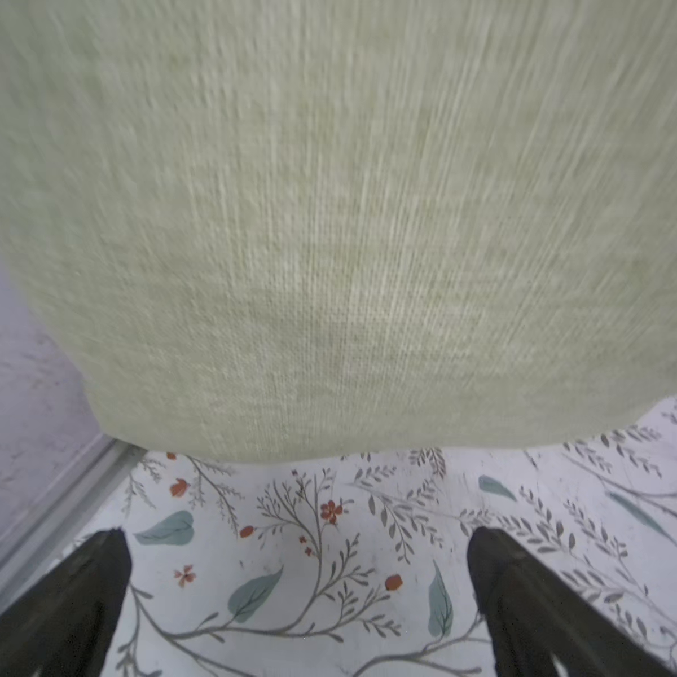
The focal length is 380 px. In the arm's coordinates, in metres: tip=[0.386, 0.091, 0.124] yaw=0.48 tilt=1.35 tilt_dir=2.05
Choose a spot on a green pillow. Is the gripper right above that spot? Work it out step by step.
Green pillow: at (320, 234)
Going straight down, the gripper lands at: (312, 666)
Error right in the picture ≈ 0.002 m
Error up in the picture ≈ 0.050 m
Picture right, in the arm's axes = (cos(yaw), sin(yaw)) = (cos(0.48), sin(0.48)) = (0.887, 0.462)
Picture up, in the arm's axes = (-sin(yaw), cos(yaw)) = (-0.462, 0.887)
Move = error right × picture right + error up × picture up = 0.002 × (0.887, 0.462) + 0.050 × (-0.462, 0.887) = (-0.021, 0.045) m
Goal = tip + move = (0.386, 0.091) + (-0.021, 0.045) = (0.365, 0.136) m
Distance to move = √((-0.021)² + 0.045²) = 0.050 m
Lined up (within 0.02 m)? 0.050 ≥ 0.02, so no
